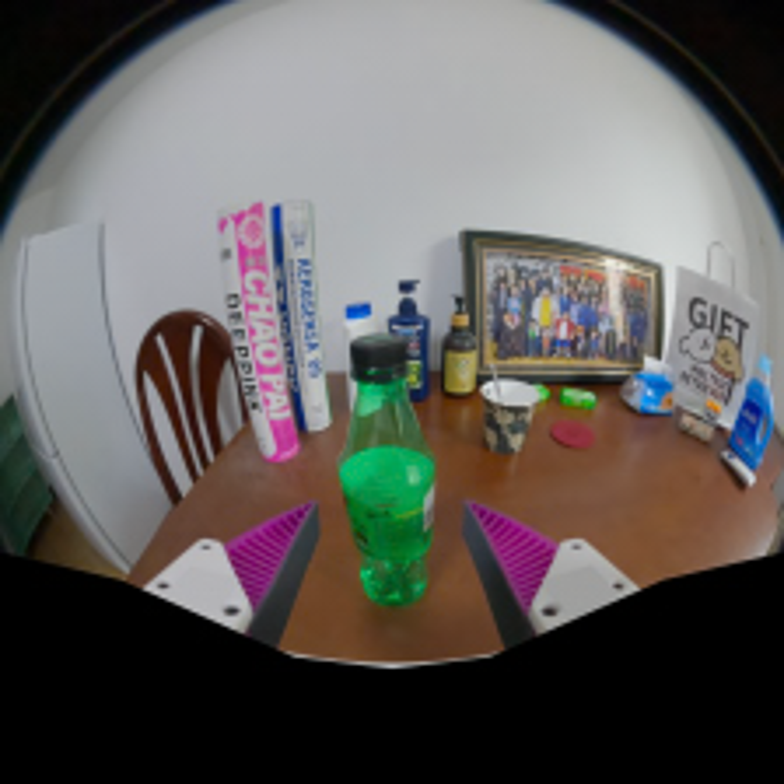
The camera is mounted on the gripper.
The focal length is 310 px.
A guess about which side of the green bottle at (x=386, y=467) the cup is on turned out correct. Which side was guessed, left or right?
right
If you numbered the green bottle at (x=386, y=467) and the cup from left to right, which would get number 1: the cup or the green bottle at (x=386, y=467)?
the green bottle
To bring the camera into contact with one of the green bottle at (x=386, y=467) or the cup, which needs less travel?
the green bottle
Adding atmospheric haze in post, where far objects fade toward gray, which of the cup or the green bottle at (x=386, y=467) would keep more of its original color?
the green bottle
